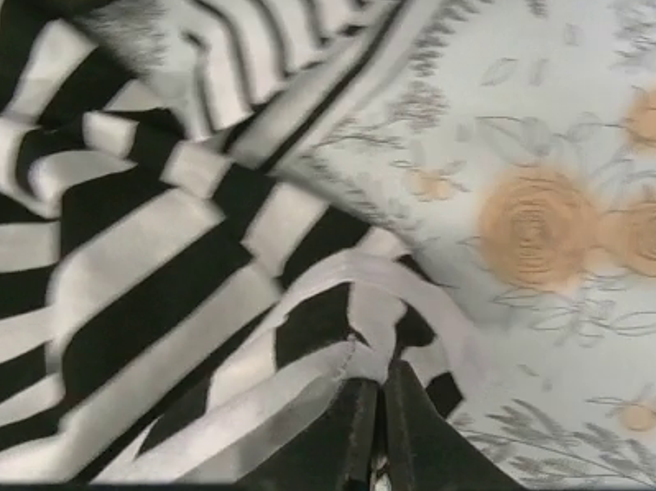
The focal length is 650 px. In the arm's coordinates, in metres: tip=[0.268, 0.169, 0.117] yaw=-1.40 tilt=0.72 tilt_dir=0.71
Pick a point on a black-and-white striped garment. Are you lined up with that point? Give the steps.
Black-and-white striped garment: at (101, 299)
Going straight down, the gripper lands at: (501, 276)
Error right in the image ~ -0.134 m
Error up in the image ~ -0.008 m
Image right, in the arm's axes = (cos(yaw), sin(yaw)) = (cos(-1.40), sin(-1.40)) = (0.170, -0.985)
Image up, in the arm's axes = (-sin(yaw), cos(yaw)) = (0.985, 0.170)
Move = error right * image right + error up * image up = -0.134 * (0.170, -0.985) + (-0.008) * (0.985, 0.170) = (-0.031, 0.131) m
Target = tip + move = (0.268, 0.169) + (-0.031, 0.131) = (0.237, 0.300) m
Distance to move = sqrt((-0.031)**2 + 0.131**2) = 0.135 m
Lined up (within 0.02 m)? 0.135 >= 0.02, so no
